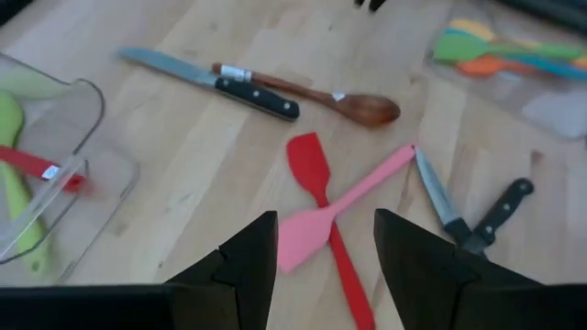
Suppose the black-handled serrated knife at 245,92 gets towed away from the red handle at 358,301. Which side of the black-handled serrated knife at 245,92 is at the back, right or left? Format: JSON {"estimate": "right"}
After turning the image 90 degrees counterclockwise, is the pink spatula at 304,229 above or below the green spoon at 35,259? Format: JSON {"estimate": "above"}
In the camera image, the red handle at 358,301 is present on which side of the black-handled serrated knife at 245,92: right or left? Format: JSON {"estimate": "right"}
To line the green spoon at 35,259 up vertically with the red spoon at 308,165 in the picture, must the green spoon at 35,259 slide to the right? Format: JSON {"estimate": "yes"}
